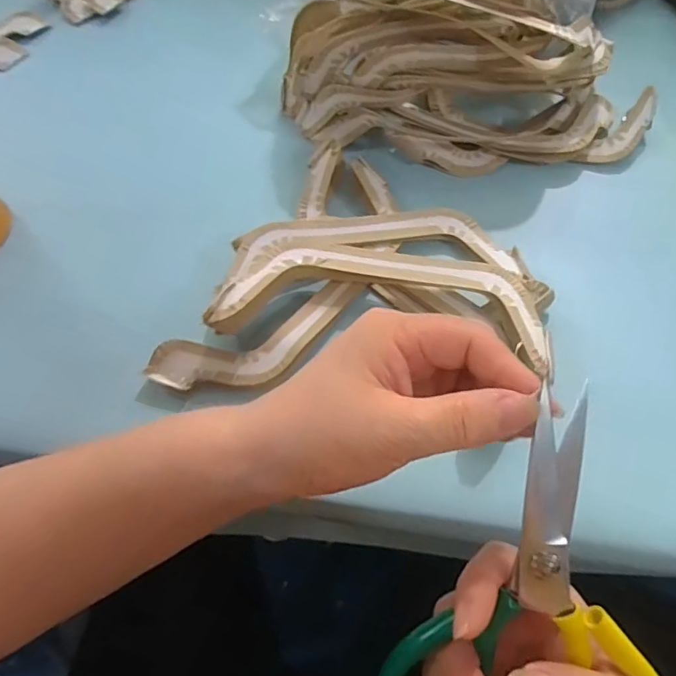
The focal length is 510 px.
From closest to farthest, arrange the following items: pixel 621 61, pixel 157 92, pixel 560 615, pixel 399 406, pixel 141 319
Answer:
pixel 399 406, pixel 560 615, pixel 621 61, pixel 157 92, pixel 141 319

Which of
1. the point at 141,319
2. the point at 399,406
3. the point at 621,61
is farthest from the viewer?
the point at 141,319

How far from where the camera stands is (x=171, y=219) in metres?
0.894

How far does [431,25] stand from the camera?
40.4 centimetres

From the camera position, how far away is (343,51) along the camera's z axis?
414 millimetres

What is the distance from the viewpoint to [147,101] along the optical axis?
741 mm

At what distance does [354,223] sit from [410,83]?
135 mm

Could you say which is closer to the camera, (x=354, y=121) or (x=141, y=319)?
(x=354, y=121)

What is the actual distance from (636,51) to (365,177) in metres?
0.369

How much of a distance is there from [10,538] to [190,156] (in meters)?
0.691

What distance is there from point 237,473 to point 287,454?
0.94 inches

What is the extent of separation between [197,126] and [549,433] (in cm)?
77.1

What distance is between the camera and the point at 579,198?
0.448m

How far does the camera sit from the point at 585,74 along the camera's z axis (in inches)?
17.09

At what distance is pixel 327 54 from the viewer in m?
0.420

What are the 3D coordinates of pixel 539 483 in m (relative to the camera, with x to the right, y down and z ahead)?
(0.079, 0.057, 0.201)

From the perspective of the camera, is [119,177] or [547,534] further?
[119,177]

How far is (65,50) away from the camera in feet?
2.047

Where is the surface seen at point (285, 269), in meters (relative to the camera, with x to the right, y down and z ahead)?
(-0.038, -0.053, 0.389)

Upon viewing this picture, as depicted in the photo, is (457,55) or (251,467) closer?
(251,467)

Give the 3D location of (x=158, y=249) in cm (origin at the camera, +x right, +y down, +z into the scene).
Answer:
(-30.2, -15.4, 90.1)

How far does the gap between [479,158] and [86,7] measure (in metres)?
0.509

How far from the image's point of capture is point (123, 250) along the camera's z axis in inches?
33.59
